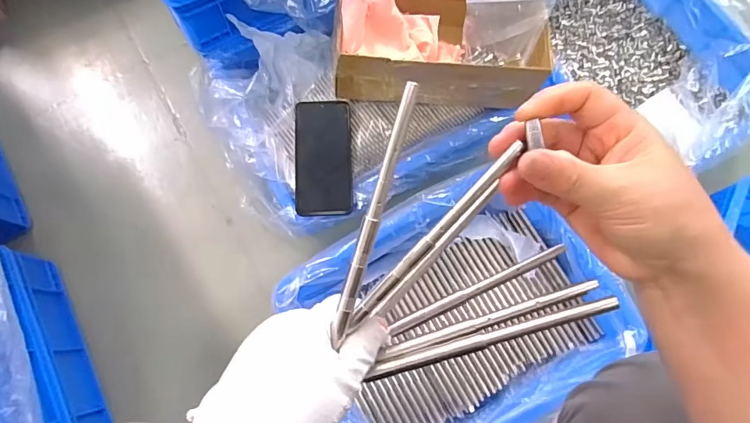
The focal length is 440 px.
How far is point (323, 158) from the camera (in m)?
0.611
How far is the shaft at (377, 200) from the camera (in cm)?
23.6
